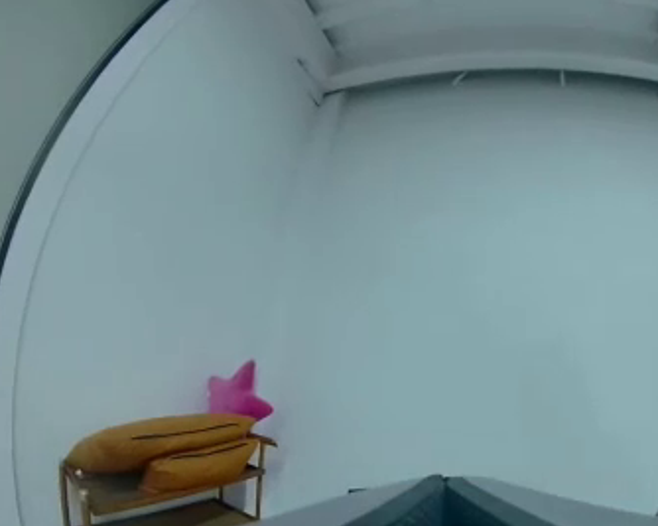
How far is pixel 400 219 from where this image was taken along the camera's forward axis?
4.331ft

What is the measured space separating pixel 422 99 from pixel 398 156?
0.44 meters

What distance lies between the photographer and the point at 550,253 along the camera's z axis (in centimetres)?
91.2

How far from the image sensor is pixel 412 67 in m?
1.54

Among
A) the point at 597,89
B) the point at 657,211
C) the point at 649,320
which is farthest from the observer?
the point at 597,89

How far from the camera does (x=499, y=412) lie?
794 mm

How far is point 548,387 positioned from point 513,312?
302 mm

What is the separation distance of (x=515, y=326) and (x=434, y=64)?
1.43 metres

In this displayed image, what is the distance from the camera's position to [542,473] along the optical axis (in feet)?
2.06

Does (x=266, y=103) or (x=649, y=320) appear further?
(x=266, y=103)

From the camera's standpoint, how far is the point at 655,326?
0.60m

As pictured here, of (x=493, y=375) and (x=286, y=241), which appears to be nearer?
(x=493, y=375)

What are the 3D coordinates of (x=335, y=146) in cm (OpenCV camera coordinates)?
(1.7, -66.7, 176.1)

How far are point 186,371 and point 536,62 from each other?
6.922ft

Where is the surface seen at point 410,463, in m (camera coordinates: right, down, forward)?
(0.254, 0.721, 0.887)

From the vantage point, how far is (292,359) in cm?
133.9

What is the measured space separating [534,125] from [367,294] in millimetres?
1132

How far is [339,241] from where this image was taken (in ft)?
4.76

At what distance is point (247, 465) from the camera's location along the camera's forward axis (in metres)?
1.03

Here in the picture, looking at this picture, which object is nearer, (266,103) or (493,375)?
(493,375)

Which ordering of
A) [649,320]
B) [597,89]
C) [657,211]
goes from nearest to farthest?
[649,320] → [657,211] → [597,89]

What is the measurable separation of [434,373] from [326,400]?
0.48 meters

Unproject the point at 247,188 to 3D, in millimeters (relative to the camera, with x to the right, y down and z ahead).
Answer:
(-383, -348, 1470)
